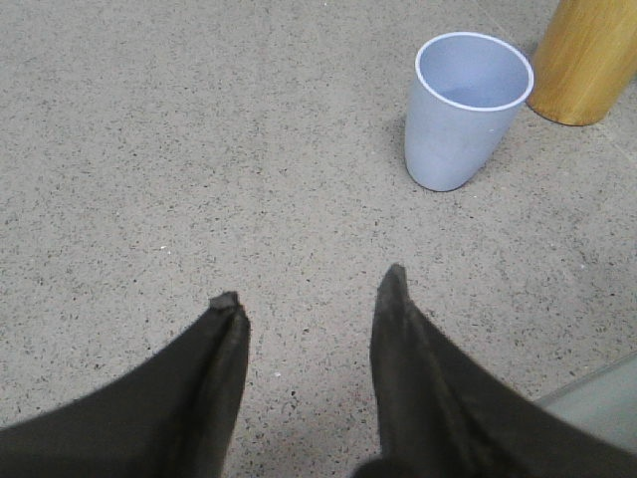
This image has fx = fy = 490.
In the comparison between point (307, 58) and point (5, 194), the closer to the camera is point (5, 194).
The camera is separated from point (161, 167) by 411 millimetres.
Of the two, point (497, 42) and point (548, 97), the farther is point (548, 97).
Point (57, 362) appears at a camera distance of 319 millimetres.
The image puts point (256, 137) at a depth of 432 millimetres.
